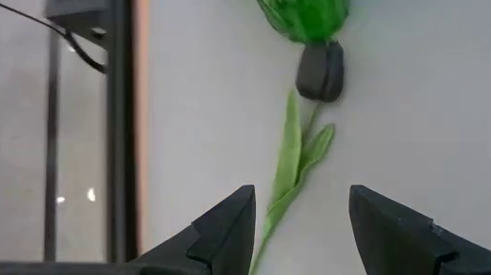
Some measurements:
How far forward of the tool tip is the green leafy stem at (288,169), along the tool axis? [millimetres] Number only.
124
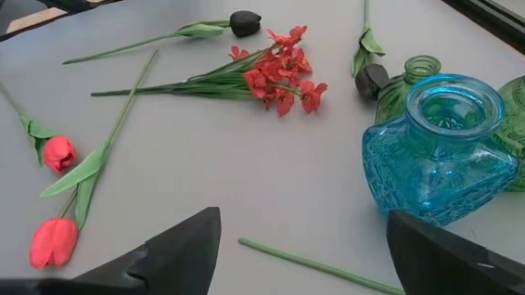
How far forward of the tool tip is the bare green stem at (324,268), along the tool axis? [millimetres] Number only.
105
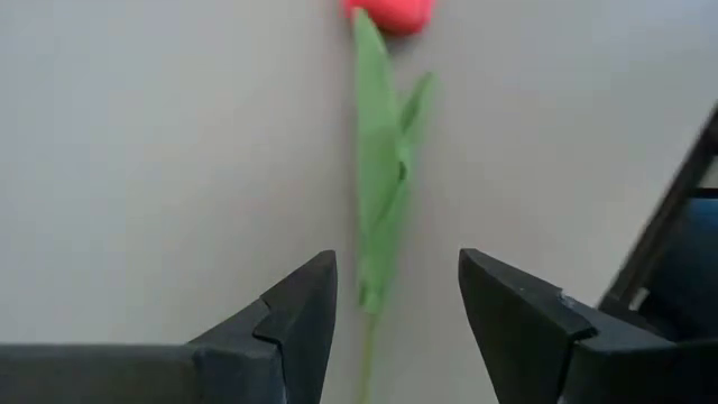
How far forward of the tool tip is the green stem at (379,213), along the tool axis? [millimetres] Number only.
41
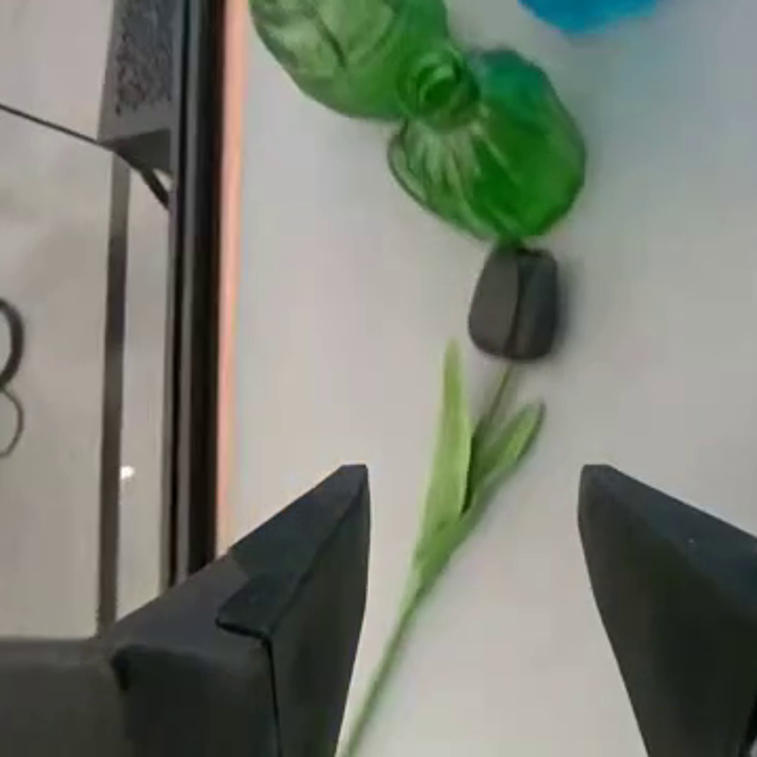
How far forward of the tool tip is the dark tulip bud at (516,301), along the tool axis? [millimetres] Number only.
156
